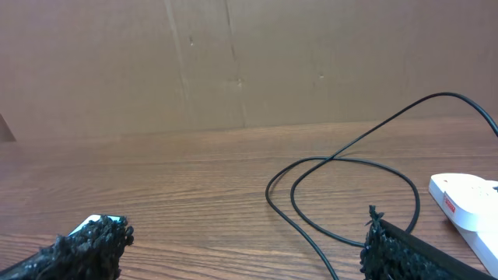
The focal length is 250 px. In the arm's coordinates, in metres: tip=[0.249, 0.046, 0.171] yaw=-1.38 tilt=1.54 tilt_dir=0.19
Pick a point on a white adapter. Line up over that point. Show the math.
White adapter: at (464, 194)
Going straight down, the gripper lands: below the picture
Offset right in the picture: about 0.212 m
Offset up in the picture: about 0.141 m
Picture right, in the arm's axes = (cos(yaw), sin(yaw)) = (cos(-1.38), sin(-1.38)) = (0.190, -0.982)
Picture up, in the arm's axes = (-sin(yaw), cos(yaw)) = (0.982, 0.190)
Move = offset right * picture right + offset up * picture up = 0.212 * (0.190, -0.982) + 0.141 * (0.982, 0.190) = (0.179, -0.181) m
Target = tip + move = (0.249, 0.046) + (0.179, -0.181) = (0.428, -0.135) m
Distance to move = sqrt(0.179^2 + (-0.181)^2) = 0.255 m
Lined up before moving (within 0.02 m)? 0.255 >= 0.02, so no
